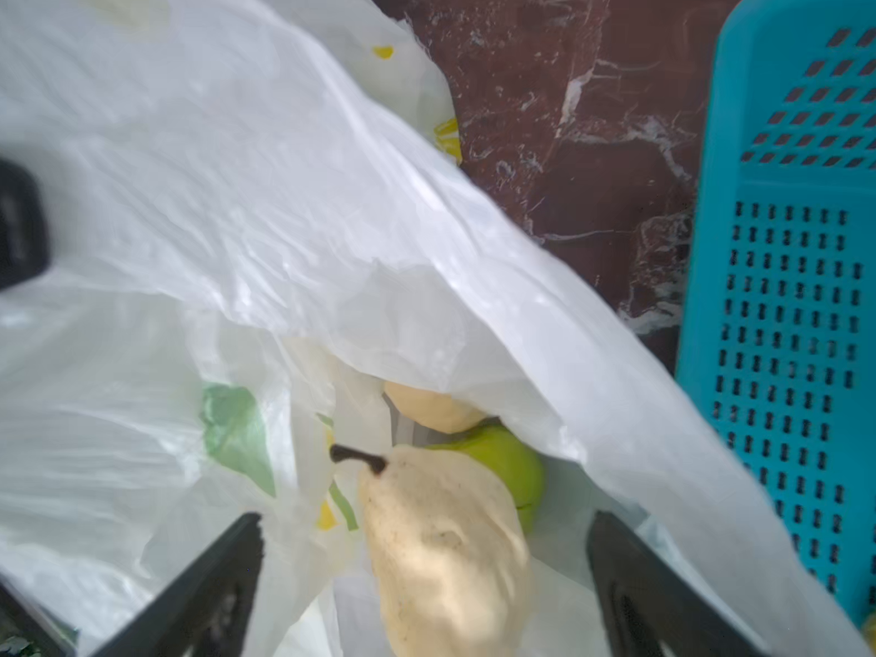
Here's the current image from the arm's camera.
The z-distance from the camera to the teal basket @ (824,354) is 22 centimetres.
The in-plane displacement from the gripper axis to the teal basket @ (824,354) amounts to 24 centimetres right and 3 centimetres down.
